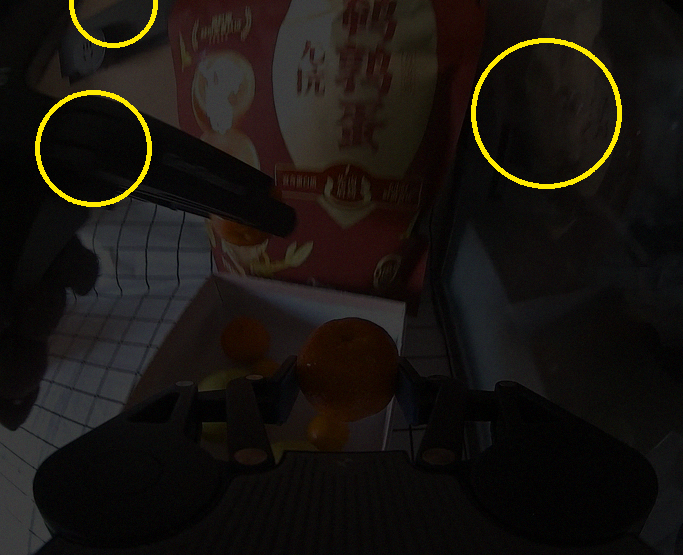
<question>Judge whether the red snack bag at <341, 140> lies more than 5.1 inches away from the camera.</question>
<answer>Yes</answer>
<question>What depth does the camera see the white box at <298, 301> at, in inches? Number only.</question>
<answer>11.6</answer>
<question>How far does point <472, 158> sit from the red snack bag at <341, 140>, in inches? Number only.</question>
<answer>5.1</answer>
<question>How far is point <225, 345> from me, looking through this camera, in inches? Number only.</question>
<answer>11.3</answer>
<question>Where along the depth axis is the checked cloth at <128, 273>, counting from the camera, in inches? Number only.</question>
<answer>14.3</answer>
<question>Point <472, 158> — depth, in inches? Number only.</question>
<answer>10.3</answer>
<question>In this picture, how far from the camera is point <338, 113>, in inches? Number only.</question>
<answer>8.0</answer>
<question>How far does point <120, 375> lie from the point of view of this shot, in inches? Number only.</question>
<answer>11.2</answer>
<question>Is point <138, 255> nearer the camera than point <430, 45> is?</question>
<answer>No</answer>
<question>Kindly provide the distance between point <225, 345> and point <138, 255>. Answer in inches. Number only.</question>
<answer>8.1</answer>
